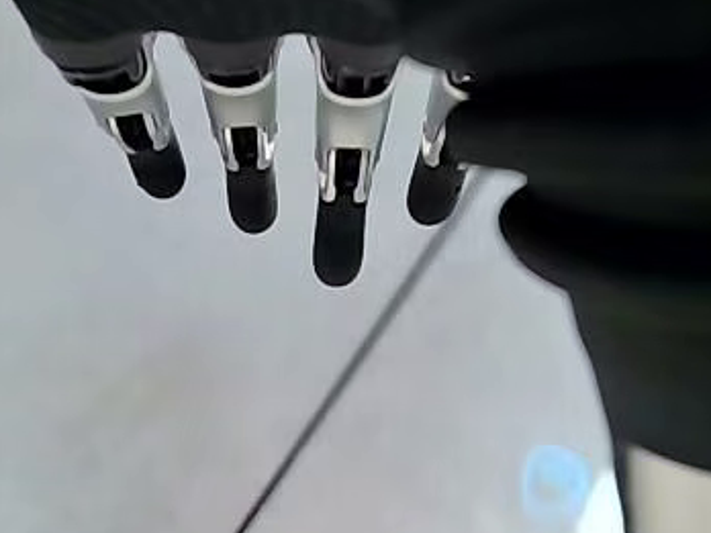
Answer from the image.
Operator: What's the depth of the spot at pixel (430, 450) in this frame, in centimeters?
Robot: About 45.2 cm from the camera.
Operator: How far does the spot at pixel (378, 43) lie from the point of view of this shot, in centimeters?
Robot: The spot at pixel (378, 43) sits about 8.6 cm away.
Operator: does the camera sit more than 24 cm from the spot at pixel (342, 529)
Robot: Yep
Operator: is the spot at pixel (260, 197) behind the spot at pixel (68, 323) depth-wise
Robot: Nope
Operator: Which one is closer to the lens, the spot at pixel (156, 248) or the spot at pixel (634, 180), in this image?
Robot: The spot at pixel (634, 180), it seems.
